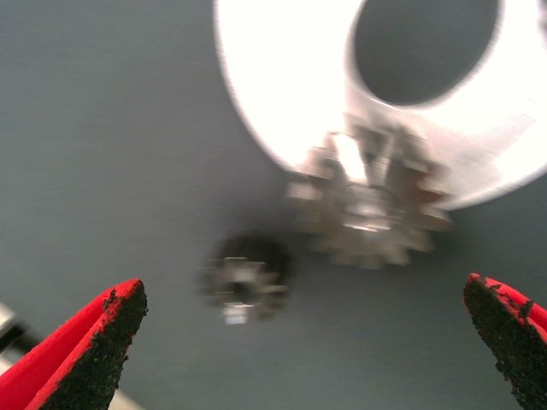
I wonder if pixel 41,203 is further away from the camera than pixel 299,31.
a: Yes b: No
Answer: a
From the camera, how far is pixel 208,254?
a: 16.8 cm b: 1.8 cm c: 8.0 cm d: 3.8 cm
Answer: a
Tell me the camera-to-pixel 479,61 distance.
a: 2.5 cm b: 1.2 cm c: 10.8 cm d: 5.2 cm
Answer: c
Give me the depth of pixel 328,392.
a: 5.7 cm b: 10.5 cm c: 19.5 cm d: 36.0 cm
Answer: c
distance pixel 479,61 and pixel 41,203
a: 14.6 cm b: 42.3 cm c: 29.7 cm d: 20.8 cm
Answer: d
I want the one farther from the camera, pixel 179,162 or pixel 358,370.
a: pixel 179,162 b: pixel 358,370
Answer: b
